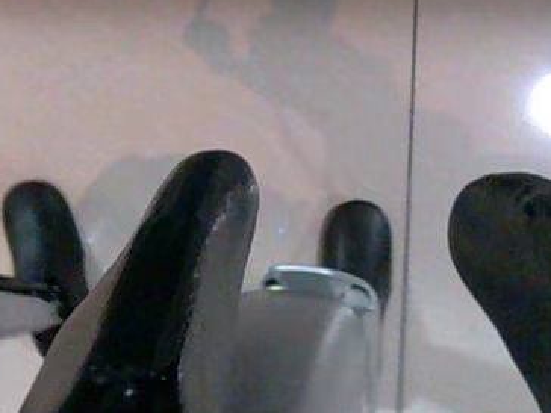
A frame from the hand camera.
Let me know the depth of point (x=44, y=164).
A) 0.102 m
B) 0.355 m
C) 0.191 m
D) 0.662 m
D) 0.662 m
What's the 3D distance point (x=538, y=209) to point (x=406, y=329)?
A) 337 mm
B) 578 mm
B) 578 mm
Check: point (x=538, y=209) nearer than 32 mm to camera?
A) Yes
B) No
B) No
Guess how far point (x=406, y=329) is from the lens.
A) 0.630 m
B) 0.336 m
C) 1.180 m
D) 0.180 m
A) 0.630 m
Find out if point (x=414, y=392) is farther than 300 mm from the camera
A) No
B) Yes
B) Yes
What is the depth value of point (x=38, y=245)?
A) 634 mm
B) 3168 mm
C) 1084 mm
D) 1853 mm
A) 634 mm
